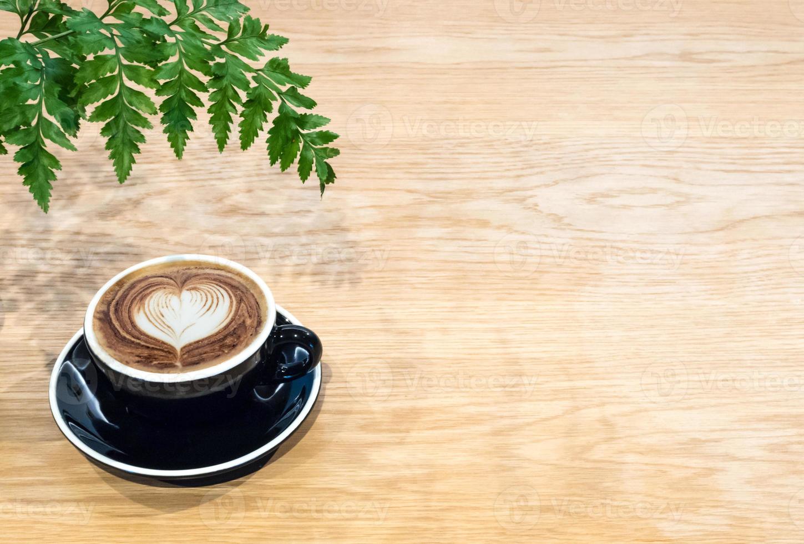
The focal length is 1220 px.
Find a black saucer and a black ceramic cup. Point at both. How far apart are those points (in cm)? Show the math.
Black saucer: pixel (175, 438), depth ≈ 64.4 cm
Black ceramic cup: pixel (217, 378), depth ≈ 62.2 cm
Offset across the image ≈ 4.2 cm
Depth offset = 64.4 - 62.2 = 2.2 cm
Straight-line distance = √(offset across the image² + depth offset²) = √(4.2² + 2.2²) = 4.7 cm
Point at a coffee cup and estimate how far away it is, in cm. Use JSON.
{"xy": [177, 327], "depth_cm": 63.8}
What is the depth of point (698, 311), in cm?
77.6
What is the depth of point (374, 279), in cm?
78.4
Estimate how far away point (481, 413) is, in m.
0.706
